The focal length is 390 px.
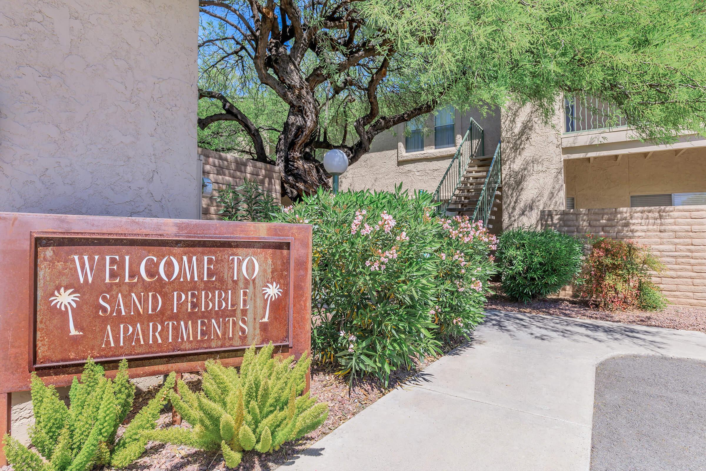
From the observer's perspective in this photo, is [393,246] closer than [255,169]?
Yes

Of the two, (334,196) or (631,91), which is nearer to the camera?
(334,196)

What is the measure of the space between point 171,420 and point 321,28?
674 cm

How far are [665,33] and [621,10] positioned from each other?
625mm

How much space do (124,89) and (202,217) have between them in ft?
7.15

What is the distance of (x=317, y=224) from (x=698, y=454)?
135 inches

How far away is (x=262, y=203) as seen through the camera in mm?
5332

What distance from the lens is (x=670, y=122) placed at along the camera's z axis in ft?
19.0

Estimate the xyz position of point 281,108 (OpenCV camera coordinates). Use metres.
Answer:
(-2.23, -3.93, 11.99)

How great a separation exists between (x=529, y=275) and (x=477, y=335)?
3078mm

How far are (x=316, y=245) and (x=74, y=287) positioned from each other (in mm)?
1923

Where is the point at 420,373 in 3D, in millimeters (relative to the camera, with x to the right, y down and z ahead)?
(737, 1500, 4211)

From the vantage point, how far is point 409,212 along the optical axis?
3938 millimetres

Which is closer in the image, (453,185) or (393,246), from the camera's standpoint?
(393,246)

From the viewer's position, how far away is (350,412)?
3.27 m

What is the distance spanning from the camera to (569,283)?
28.7ft

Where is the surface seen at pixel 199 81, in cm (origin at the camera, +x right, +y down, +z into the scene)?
(-379, -379, 953)

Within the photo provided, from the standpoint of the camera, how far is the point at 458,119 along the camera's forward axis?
43.9 ft

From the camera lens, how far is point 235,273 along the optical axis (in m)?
2.88

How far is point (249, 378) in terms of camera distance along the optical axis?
8.00ft

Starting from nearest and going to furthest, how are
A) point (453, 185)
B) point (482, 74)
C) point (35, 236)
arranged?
point (35, 236), point (482, 74), point (453, 185)

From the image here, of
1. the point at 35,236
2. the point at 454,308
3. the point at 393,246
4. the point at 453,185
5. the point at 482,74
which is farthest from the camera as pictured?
the point at 453,185

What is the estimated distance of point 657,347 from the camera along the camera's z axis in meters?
5.32
